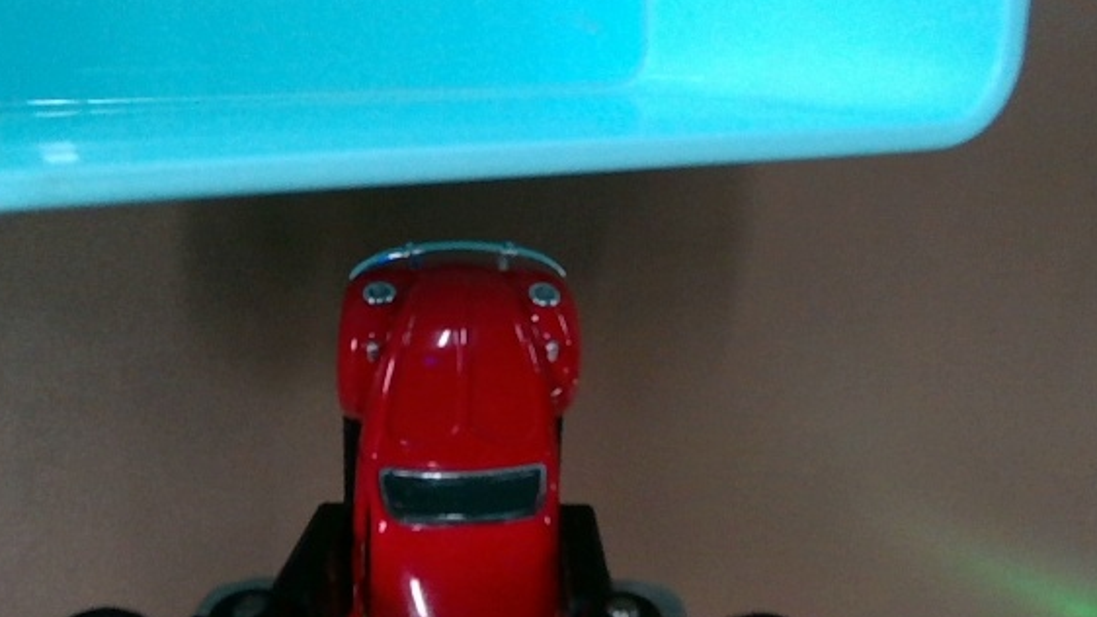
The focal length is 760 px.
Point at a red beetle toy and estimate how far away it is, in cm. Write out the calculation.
Pixel: (455, 485)
Edges: (348, 489), (557, 489)
Span in the image = 557 - 348 = 209 px
Actual span ≈ 3.7 cm
Depth = focal length · actual span / span in the image = 760 · 3.7 / 209 = 13.5 cm
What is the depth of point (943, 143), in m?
0.128
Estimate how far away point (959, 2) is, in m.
0.129
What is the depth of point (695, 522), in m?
0.235
